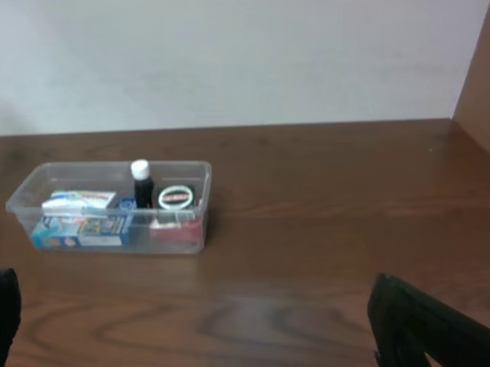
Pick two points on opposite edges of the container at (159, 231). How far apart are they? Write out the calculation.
Physical span ≈ 15.7 cm
Opposite edges: (108, 162), (108, 252)
Apparent span = 252 − 162 = 90 px
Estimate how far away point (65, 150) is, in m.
0.884
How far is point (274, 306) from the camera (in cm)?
47.5
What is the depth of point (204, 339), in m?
0.445
